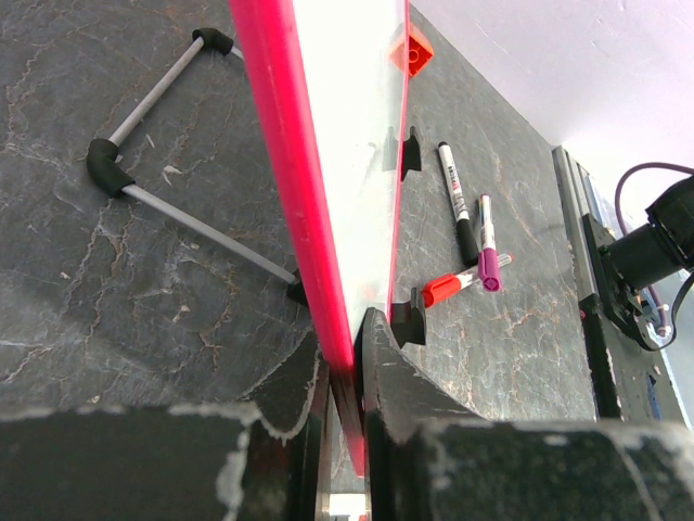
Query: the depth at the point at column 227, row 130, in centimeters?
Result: Its depth is about 26.0 cm.
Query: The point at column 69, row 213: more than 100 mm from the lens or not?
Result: Yes
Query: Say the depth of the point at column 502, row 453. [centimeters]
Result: Depth: 3.2 cm.
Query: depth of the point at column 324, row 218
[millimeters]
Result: It's 75 mm away.
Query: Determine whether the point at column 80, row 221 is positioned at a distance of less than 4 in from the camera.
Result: No
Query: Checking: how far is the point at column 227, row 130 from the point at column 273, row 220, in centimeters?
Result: My estimate is 6.0 cm.
